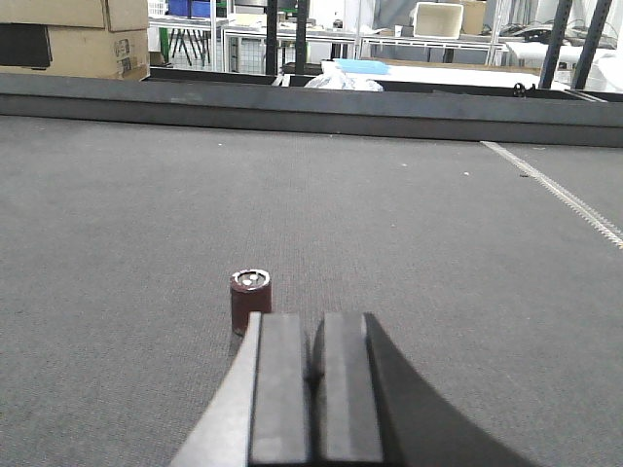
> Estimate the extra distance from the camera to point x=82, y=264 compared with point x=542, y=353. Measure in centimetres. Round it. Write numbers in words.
Eight centimetres.
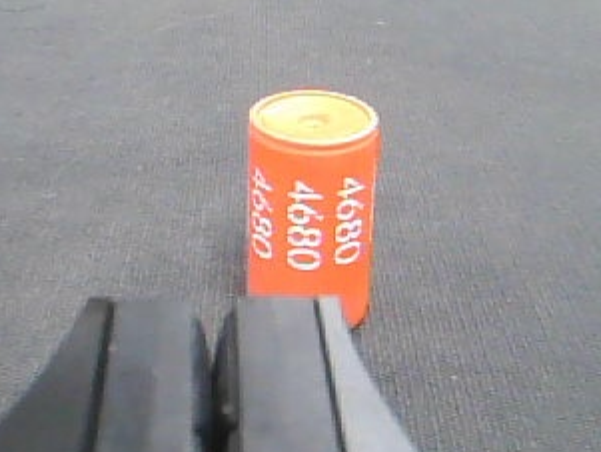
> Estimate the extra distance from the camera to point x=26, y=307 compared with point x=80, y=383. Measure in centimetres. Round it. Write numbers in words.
Twenty-eight centimetres.
